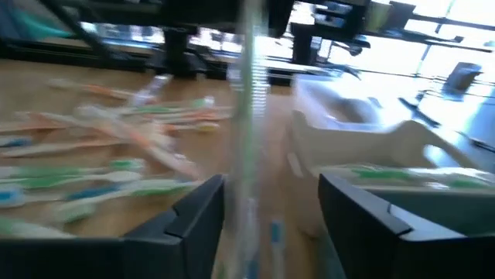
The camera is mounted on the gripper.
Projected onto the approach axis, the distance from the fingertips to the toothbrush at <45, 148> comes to 0.18 m.
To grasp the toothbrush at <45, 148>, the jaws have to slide left.
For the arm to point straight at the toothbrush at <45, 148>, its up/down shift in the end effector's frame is 0.06 m down.
